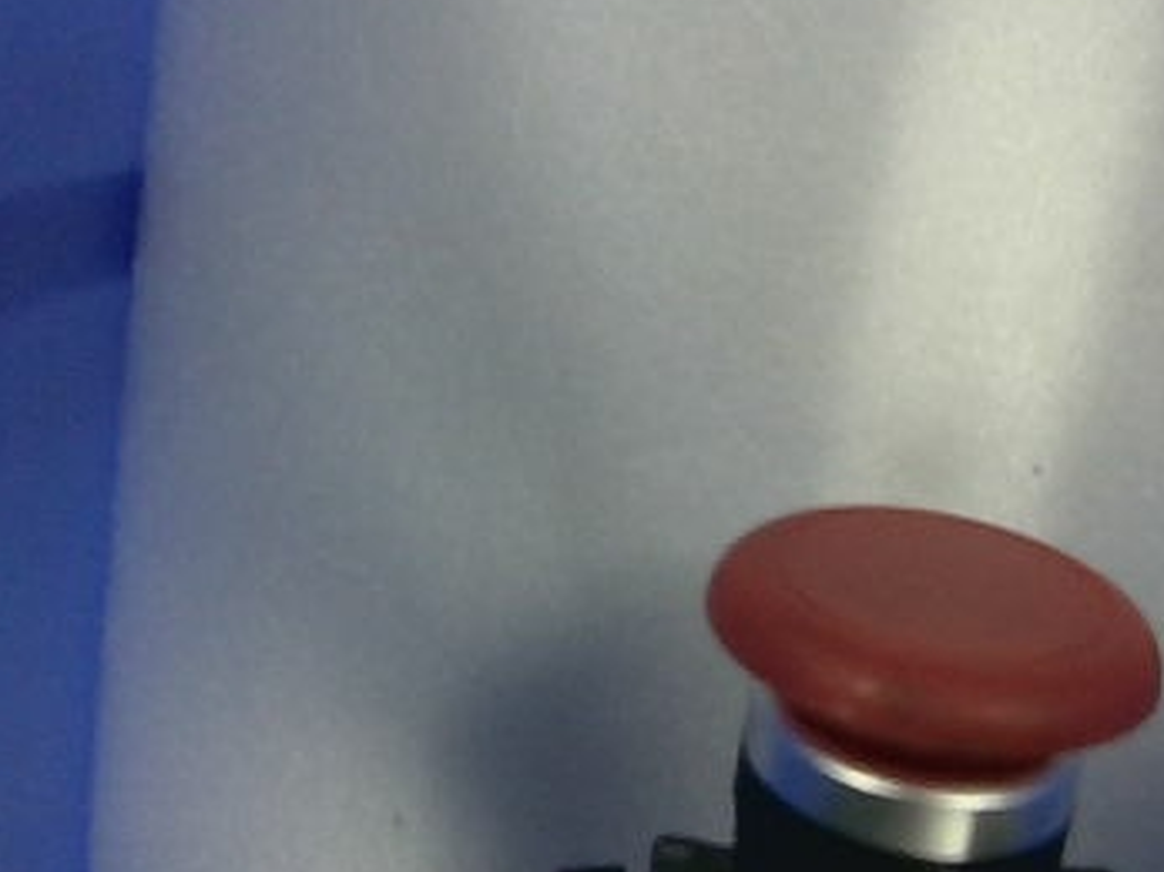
What is the real-world size of the red-capped button at its longest (cm)? -> The overall length of the red-capped button works out to 4.0 cm.
